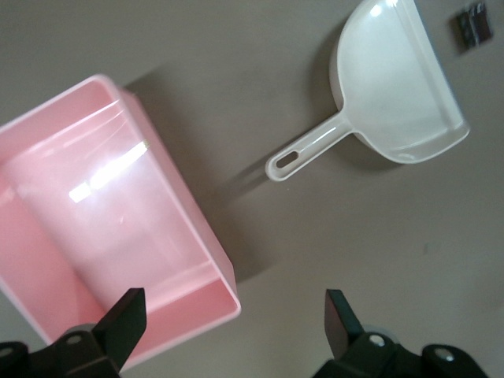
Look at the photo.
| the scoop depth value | 42.3 centimetres |
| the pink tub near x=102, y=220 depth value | 44.5 centimetres |
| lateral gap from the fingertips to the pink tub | 21.3 centimetres to the left |
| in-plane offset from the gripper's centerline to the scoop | 20.2 centimetres to the right / 17.5 centimetres up |
